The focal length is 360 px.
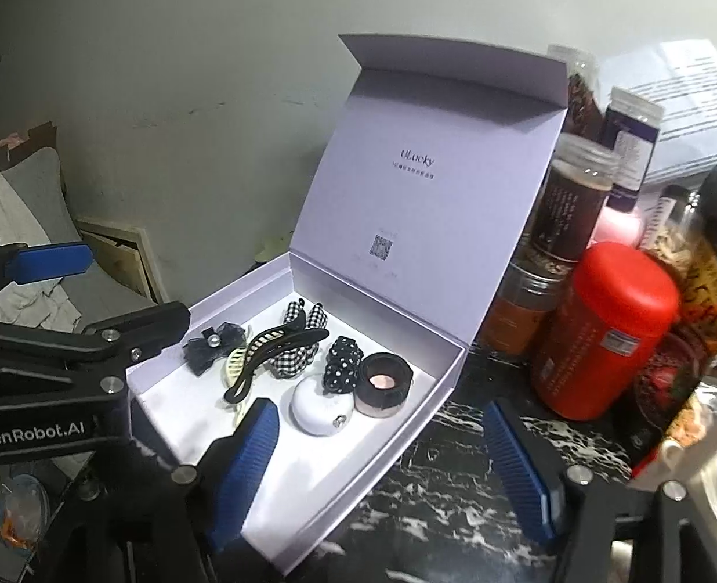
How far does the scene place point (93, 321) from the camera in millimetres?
701

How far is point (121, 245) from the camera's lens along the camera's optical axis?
2.580 ft

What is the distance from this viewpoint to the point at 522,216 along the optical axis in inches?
10.08

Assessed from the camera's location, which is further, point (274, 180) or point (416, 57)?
point (274, 180)

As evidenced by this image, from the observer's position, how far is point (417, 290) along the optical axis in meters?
0.309

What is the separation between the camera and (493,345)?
1.135ft

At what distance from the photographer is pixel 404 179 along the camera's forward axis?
1.027 feet

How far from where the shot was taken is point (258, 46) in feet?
1.367

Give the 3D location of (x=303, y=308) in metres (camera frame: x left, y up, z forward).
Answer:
(0.059, -0.018, 0.379)

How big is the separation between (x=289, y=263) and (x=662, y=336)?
38.0cm

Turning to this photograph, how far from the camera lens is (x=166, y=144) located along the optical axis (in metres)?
0.575

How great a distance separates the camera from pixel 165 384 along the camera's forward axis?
31.0cm

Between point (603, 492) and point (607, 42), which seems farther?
point (607, 42)

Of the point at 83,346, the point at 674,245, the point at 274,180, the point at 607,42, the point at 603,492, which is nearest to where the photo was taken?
the point at 603,492

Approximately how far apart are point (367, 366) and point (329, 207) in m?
0.171

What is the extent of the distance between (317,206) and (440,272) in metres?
0.153

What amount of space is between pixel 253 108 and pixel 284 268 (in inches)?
10.95

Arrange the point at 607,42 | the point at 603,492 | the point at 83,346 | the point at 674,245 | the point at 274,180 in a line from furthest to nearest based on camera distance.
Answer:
the point at 274,180 > the point at 607,42 > the point at 674,245 > the point at 83,346 > the point at 603,492

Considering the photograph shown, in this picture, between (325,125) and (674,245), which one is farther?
(325,125)

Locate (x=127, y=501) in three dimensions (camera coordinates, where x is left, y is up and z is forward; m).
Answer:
(0.057, -0.050, 0.062)

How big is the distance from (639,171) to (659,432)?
24.2cm

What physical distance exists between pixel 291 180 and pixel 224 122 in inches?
6.26

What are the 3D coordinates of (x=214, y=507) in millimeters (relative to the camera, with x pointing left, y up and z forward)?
(34, -48, 65)
